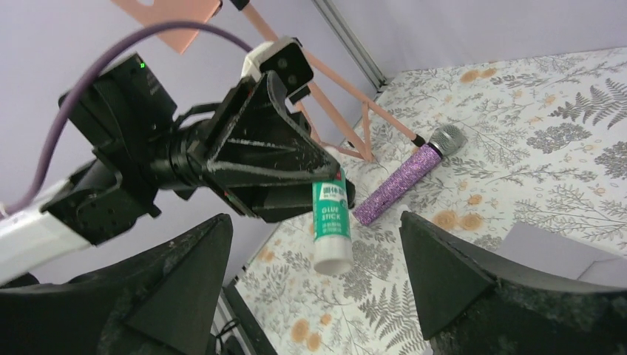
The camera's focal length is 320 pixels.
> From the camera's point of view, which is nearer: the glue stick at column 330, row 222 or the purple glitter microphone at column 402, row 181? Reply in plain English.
For the glue stick at column 330, row 222 versus the purple glitter microphone at column 402, row 181, closer to the camera is the glue stick.
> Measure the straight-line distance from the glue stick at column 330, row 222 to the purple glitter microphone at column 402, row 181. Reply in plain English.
As the crow flies, the glue stick at column 330, row 222 to the purple glitter microphone at column 402, row 181 is 0.428 m.
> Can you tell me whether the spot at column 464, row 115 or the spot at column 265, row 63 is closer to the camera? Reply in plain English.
The nearer to the camera, of the spot at column 464, row 115 and the spot at column 265, row 63, is the spot at column 265, row 63.
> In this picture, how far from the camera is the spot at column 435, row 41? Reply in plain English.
Seen from the camera, the spot at column 435, row 41 lies at a depth of 0.709 m.
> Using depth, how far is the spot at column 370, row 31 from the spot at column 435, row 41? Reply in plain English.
Measured point to point, the spot at column 370, row 31 and the spot at column 435, row 41 are 0.178 m apart.
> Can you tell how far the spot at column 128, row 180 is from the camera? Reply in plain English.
The spot at column 128, row 180 sits 0.275 m from the camera.
